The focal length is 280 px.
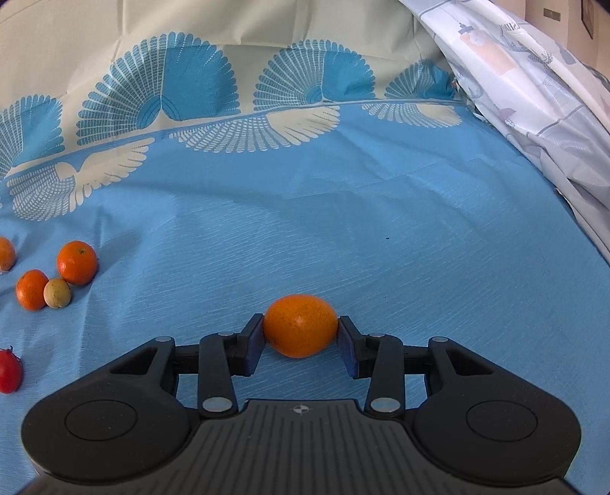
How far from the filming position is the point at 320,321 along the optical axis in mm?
126

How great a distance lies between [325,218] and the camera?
0.231 m

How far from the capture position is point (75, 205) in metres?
0.257

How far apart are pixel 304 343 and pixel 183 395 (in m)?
0.065

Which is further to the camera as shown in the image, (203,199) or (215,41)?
(215,41)

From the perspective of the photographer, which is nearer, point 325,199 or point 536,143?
point 325,199

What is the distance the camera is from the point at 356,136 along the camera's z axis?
0.358m

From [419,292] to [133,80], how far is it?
0.440 metres

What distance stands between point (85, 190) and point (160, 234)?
0.609ft

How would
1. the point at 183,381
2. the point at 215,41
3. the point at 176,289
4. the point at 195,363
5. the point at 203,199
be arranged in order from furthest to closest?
the point at 215,41 → the point at 203,199 → the point at 176,289 → the point at 183,381 → the point at 195,363

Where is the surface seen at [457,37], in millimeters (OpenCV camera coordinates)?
(289, -406, 354)

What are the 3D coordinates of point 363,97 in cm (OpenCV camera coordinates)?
(12.5, -32.4, 51.3)

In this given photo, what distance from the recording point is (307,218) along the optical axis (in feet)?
0.755

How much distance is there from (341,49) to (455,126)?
26.1cm

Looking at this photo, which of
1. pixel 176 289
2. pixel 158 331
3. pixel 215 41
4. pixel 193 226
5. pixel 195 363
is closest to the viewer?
pixel 195 363

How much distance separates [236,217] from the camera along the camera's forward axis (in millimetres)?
227

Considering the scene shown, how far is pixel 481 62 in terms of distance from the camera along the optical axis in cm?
35.1

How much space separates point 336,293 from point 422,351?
0.091m

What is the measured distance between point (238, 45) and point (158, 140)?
0.648 ft

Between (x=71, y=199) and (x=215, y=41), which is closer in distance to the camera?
(x=71, y=199)

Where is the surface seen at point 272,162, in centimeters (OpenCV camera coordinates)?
(-3.3, -10.5, 30.6)

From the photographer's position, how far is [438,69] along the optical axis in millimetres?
532

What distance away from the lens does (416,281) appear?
0.185 metres
